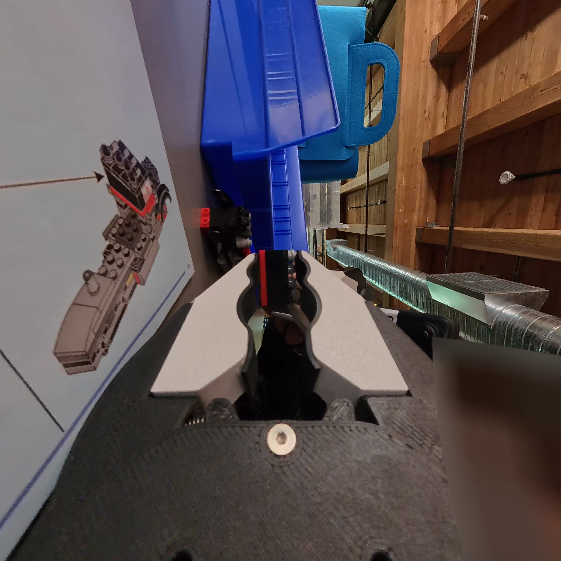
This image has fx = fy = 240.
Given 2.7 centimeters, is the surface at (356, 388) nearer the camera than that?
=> no
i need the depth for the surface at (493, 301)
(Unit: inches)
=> 69.6 inches
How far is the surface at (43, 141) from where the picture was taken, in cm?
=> 5.2 centimeters
